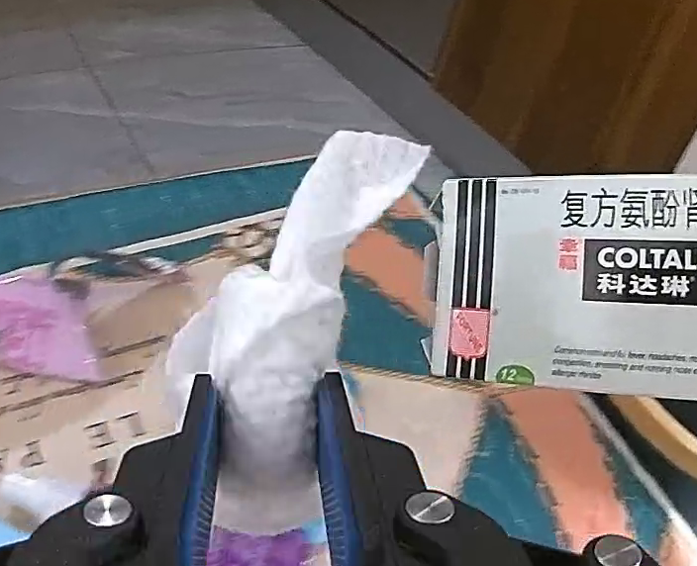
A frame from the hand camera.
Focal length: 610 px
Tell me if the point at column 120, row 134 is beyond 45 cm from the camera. Yes.
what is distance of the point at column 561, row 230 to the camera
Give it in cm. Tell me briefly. Around 19 cm.
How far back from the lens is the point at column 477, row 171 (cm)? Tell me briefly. Close to 88 cm.
